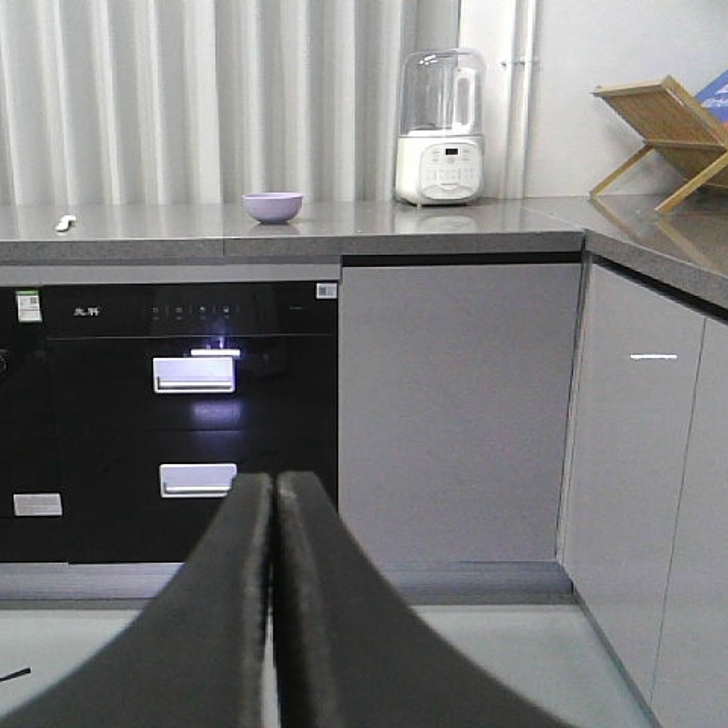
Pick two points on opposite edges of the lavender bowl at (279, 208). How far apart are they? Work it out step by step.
Actual size: about 11.7 cm
Edge pixels: (244, 208), (301, 208)
Apparent size = 301 - 244 = 57 px
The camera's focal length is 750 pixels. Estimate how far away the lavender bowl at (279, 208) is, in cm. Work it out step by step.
Depth = focal length * actual size / apparent size = 750 * 11.7 / 57 = 153.9 cm
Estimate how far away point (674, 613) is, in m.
1.117
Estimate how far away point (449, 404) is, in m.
1.510
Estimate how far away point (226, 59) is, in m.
1.941
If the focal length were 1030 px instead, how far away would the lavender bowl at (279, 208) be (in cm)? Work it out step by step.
Depth = focal length * actual size / apparent size = 1030 * 11.7 / 57 = 211.4 cm
